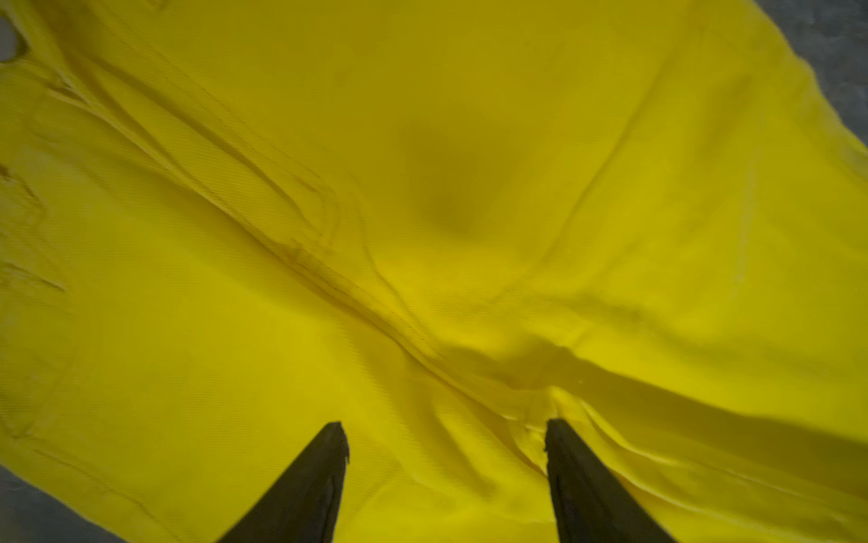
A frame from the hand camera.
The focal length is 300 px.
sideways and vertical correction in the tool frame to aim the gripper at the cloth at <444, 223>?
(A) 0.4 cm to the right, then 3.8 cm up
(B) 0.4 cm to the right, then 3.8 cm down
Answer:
A
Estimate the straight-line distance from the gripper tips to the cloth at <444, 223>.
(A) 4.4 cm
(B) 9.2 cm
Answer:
B
